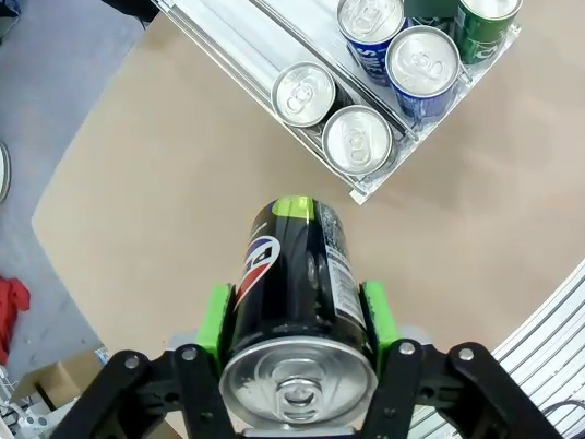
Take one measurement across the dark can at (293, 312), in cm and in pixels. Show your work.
True size ≈ 4.3 cm
Opposite edges: (235, 312), (362, 312)
Apparent size = 362 - 235 = 127 px
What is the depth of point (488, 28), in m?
0.257
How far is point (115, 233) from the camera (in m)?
0.509
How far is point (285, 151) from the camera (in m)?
0.434
